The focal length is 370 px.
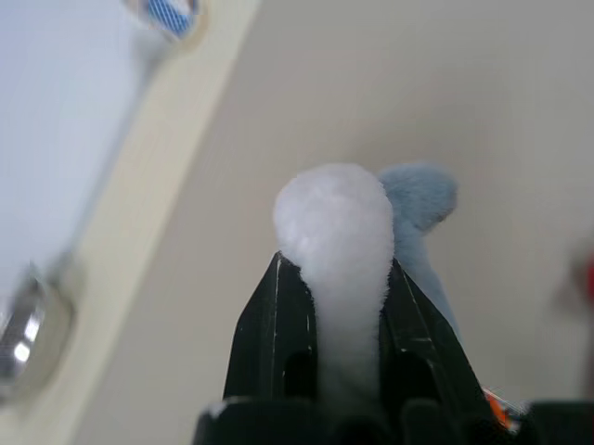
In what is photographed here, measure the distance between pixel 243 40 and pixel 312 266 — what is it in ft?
1.323

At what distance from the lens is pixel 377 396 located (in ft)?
0.203

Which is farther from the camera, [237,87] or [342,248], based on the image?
[237,87]

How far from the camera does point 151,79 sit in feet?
1.803

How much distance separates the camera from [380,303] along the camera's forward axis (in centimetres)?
6.5

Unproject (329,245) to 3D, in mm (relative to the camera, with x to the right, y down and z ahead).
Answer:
(6, 4, 68)

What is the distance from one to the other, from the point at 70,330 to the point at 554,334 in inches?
19.60

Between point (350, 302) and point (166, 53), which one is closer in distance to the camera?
point (350, 302)

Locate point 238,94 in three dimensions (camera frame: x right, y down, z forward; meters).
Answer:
(-0.059, -0.132, 0.368)

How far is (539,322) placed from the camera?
141mm

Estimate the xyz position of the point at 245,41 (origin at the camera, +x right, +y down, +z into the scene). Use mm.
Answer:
(-57, -203, 399)

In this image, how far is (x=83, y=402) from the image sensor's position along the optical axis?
373mm

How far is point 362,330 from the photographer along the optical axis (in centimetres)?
6.4

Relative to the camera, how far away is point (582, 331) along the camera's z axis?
0.435 feet

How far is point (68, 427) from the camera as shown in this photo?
1.235ft

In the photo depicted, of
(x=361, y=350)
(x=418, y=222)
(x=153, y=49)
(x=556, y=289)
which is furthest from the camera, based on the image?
(x=153, y=49)

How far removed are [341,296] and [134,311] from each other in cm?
35.6

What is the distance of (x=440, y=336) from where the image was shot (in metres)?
0.062

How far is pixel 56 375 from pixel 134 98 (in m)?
0.393

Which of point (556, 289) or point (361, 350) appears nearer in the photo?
point (361, 350)

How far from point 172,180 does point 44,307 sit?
0.763 feet

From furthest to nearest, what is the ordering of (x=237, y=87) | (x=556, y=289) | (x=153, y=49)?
(x=153, y=49) > (x=237, y=87) > (x=556, y=289)

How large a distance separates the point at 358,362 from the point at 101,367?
0.395 metres
